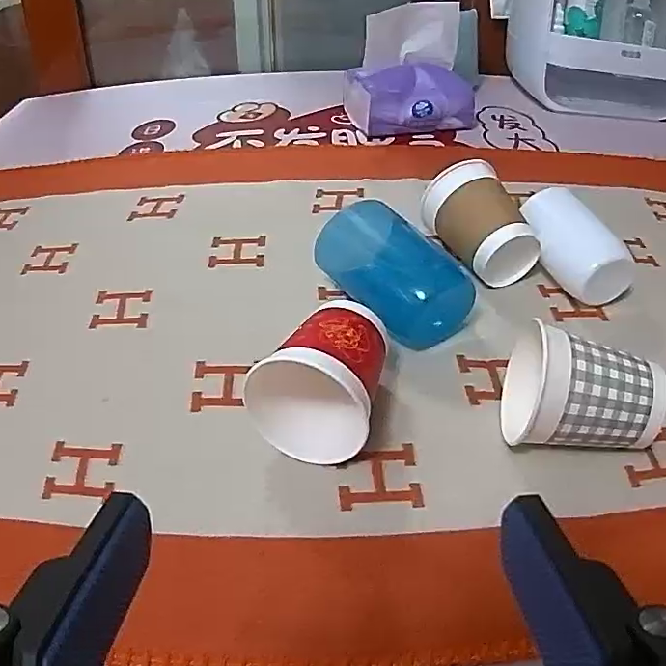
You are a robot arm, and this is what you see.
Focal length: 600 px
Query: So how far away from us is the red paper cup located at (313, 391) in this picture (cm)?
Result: I'd say 32.0 cm.
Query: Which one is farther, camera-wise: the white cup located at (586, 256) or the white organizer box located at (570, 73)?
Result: The white organizer box, I'd say.
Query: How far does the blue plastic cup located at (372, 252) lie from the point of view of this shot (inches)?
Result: Approximately 15.9 in.
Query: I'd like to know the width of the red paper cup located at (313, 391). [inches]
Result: 2.6 in, roughly.
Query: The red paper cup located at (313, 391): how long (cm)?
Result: Somewhere around 9.5 cm.
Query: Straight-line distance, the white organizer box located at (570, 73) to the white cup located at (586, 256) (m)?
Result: About 0.445 m apart.
